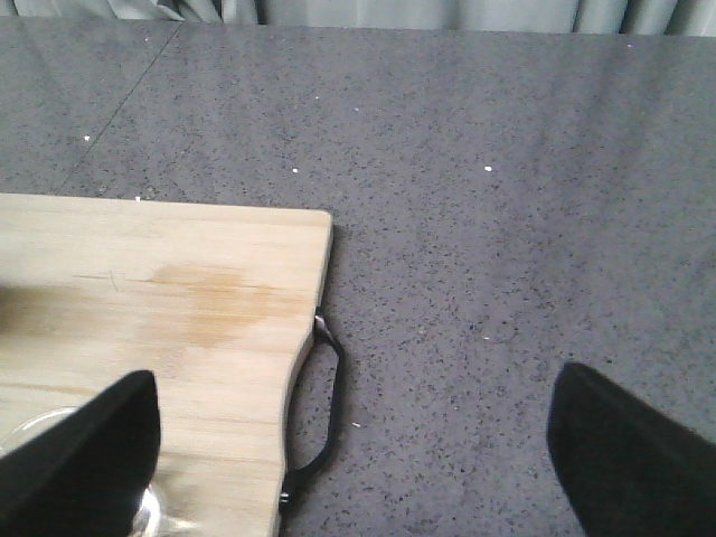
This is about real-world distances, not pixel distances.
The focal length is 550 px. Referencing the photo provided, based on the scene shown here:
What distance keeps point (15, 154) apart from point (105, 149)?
0.072 metres

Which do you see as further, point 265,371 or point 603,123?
point 603,123

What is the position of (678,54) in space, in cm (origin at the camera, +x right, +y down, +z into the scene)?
(32.0, -20.5, 55.9)

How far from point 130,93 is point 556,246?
408 millimetres

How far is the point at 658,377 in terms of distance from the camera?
306 millimetres

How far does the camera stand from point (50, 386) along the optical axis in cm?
28.7

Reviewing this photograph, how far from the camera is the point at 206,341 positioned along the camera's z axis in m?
0.304

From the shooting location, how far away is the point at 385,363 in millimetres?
314

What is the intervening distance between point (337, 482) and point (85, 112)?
40.9cm

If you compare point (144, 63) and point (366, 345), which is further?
point (144, 63)

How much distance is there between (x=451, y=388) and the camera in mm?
303

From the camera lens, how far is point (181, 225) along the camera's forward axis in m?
0.369

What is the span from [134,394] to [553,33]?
612mm

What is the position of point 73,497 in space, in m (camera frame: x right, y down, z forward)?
(-0.043, 0.036, 0.082)

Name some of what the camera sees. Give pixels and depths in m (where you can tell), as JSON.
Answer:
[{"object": "beaker", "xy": [149, 509]}, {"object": "black handle", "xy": [339, 386], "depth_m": 0.297}]

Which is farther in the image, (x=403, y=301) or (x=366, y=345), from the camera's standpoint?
(x=403, y=301)

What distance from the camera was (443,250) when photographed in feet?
1.234

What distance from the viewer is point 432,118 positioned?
0.488 m
